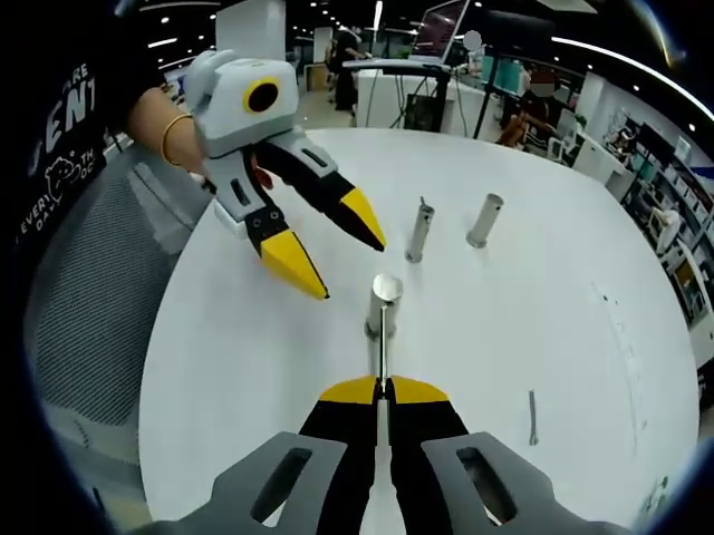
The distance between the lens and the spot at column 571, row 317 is 204 millimetres.
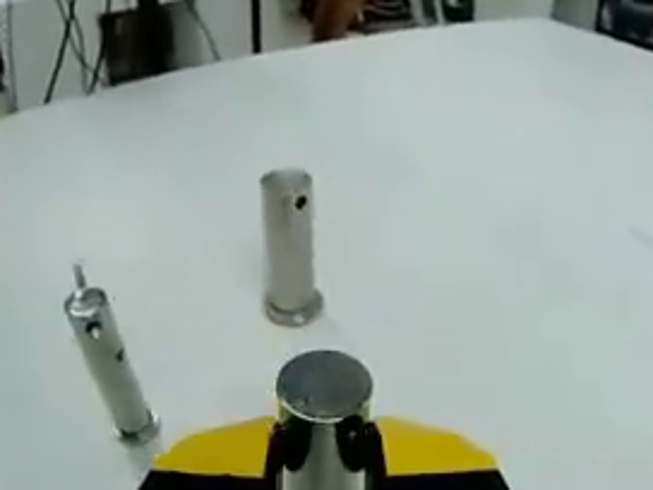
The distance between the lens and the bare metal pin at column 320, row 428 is 104 millimetres.
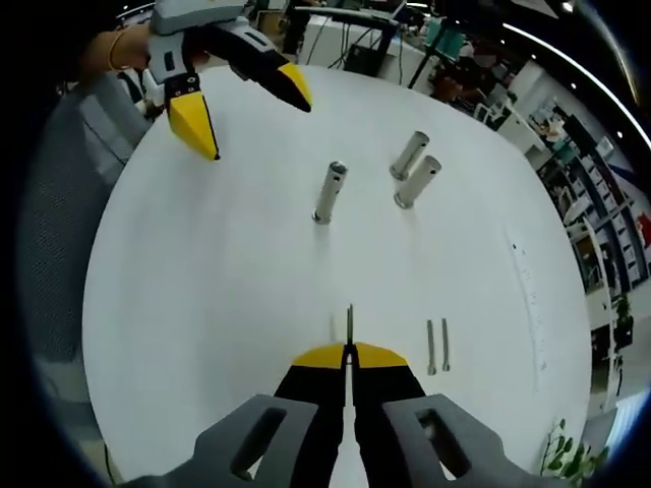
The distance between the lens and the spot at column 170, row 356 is 113 millimetres.
